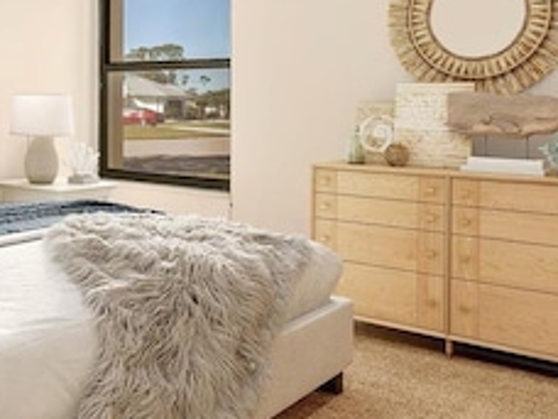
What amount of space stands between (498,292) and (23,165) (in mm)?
2753

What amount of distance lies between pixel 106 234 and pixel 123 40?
2.99m

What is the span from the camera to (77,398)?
1779 millimetres

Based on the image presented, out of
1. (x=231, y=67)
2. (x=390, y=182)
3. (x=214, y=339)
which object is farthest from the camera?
(x=231, y=67)

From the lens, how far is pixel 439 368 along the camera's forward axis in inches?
136

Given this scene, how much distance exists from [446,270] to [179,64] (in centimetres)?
223

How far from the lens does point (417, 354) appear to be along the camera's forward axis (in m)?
3.62

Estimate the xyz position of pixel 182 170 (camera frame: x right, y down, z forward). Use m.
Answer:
(-0.65, -0.26, 4.93)

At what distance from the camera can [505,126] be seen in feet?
11.4

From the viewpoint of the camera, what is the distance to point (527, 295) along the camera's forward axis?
11.1ft

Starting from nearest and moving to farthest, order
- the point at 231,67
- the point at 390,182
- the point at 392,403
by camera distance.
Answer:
the point at 392,403 < the point at 390,182 < the point at 231,67

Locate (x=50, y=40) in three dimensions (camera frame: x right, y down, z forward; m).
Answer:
(-1.51, -1.11, 4.64)

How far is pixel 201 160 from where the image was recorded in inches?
192

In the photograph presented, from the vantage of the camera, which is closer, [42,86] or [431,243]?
[431,243]

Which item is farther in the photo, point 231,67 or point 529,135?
point 231,67

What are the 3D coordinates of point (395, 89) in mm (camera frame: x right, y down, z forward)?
(562, -624, 3948)

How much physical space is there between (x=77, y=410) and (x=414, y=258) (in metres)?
2.10

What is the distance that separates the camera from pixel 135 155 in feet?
16.8

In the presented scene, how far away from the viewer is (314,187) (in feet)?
12.4

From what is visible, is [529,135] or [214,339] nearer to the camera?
[214,339]

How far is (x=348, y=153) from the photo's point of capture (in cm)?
394

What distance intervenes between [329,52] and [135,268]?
94.4 inches

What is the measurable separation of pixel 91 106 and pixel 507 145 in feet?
8.74
